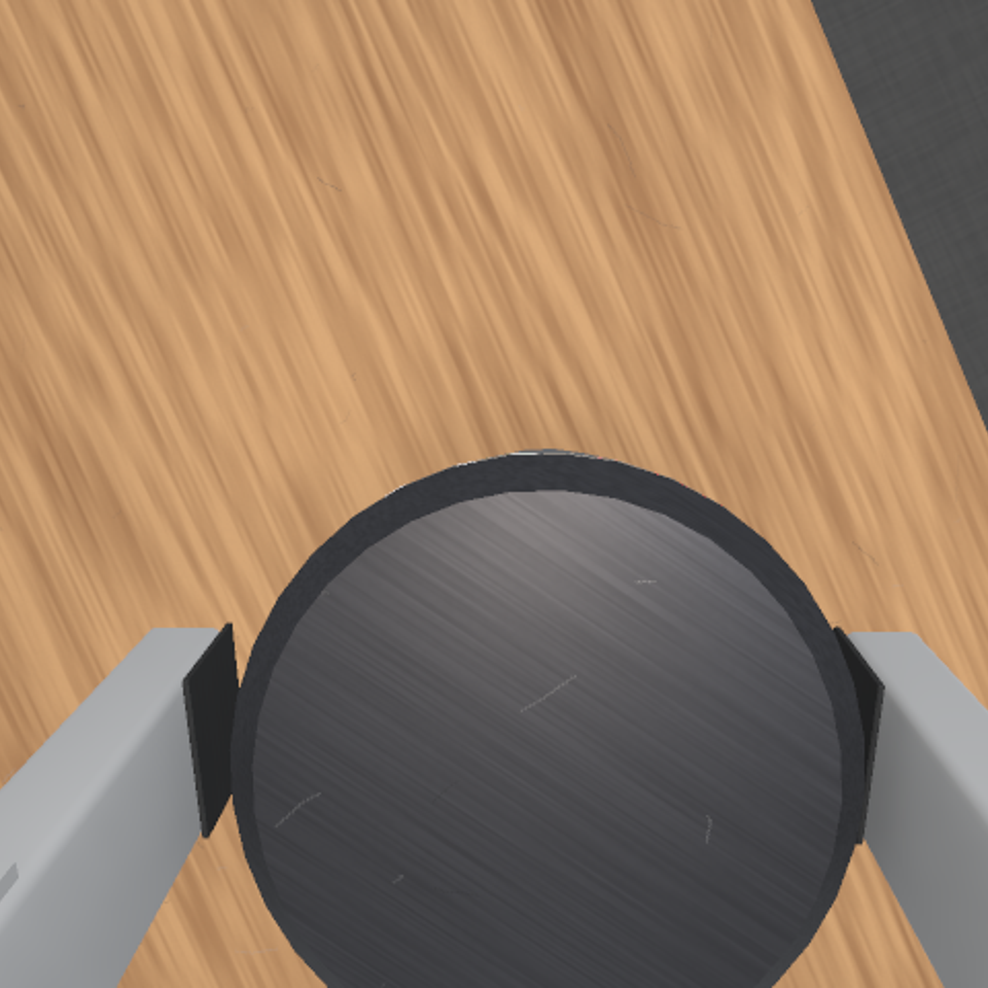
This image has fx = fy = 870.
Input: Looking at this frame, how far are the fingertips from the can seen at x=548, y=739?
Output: About 2.4 cm.
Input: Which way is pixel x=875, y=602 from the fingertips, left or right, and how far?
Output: Right: 8.1 cm.
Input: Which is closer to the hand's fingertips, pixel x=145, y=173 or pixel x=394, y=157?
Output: Pixel x=394, y=157.
